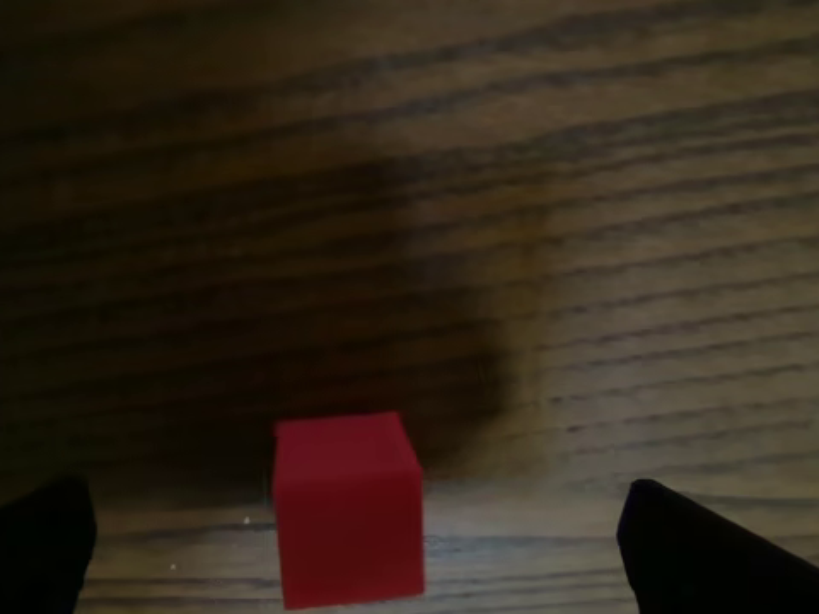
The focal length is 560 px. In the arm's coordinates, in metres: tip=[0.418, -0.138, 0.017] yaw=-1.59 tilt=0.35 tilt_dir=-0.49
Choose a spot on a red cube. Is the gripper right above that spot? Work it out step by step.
Red cube: at (348, 509)
Where the gripper would land: (351, 513)
Gap right in the image ≈ 0.000 m
Gap up in the image ≈ 0.002 m
Image right, in the arm's axes = (cos(yaw), sin(yaw)) = (cos(-1.59), sin(-1.59)) = (-0.019, -1.000)
Image up, in the arm's axes = (-sin(yaw), cos(yaw)) = (1.000, -0.019)
Move = gap right × image right + gap up × image up = 0.000 × (-0.019, -1.000) + 0.002 × (1.000, -0.019) = (0.002, 0.000) m
Target = tip + move = (0.418, -0.138) + (0.002, 0.000) = (0.420, -0.138) m
Distance to move = √(0.002² + 0.000²) = 0.002 m
Lined up (within 0.02 m)? 0.002 < 0.02, so yes
